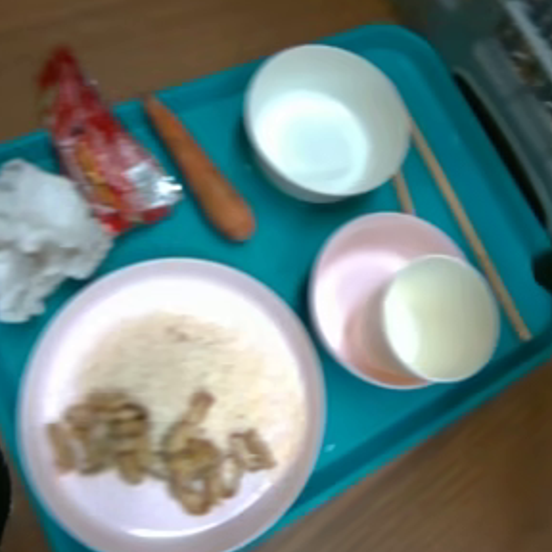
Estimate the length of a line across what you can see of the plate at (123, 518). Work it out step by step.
Actual size ≈ 18.7 cm
Edges: (20, 413), (322, 413)
Size in pixels = 322 - 20 = 302 px
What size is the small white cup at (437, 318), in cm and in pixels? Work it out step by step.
Actual size ≈ 8.1 cm
Edges: (374, 297), (498, 338)
Size in pixels = √((498 - 374)² + (338 - 297)²) = 131 px
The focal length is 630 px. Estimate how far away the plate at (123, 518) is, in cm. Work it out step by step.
Distance from the camera = focal length × actual size / size in pixels = 630 × 18.7 / 302 = 39.0 cm
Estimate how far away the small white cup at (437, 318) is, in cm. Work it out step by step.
Distance from the camera = focal length × actual size / size in pixels = 630 × 8.1 / 131 = 39.0 cm
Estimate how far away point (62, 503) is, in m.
0.365
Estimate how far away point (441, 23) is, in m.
0.516
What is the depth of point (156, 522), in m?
0.378
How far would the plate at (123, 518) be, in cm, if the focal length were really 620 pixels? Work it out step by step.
Distance from the camera = focal length × actual size / size in pixels = 620 × 18.7 / 302 = 38.4 cm
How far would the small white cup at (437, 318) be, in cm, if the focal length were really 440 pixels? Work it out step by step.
Distance from the camera = focal length × actual size / size in pixels = 440 × 8.1 / 131 = 27.2 cm
